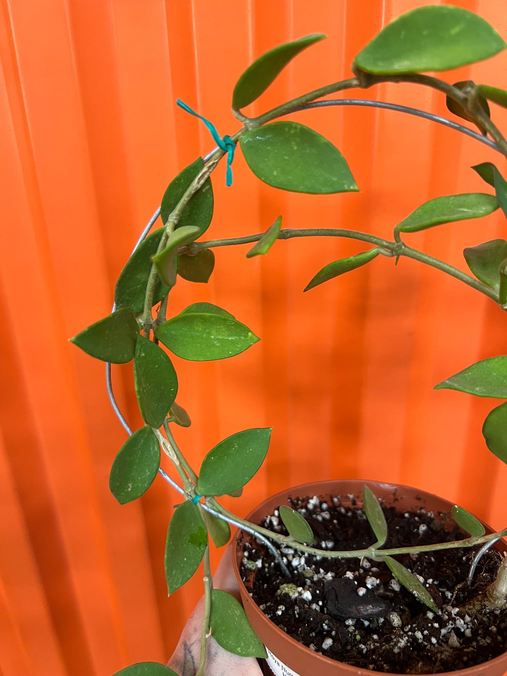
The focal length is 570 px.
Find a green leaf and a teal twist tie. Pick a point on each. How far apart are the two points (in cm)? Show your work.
Green leaf: pixel (296, 159), depth ~ 19.1 cm
Teal twist tie: pixel (218, 140), depth ~ 21.1 cm
Gap across the image ~ 3.1 cm
Depth gap = 21.1 - 19.1 = 2.0 cm
Total distance = sqrt(gap across the image**2 + depth gap**2) = sqrt(3.1**2 + 2.0**2) = 3.7 cm
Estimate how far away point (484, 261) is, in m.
0.246
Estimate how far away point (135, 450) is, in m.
0.249
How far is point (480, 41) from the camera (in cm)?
15.6
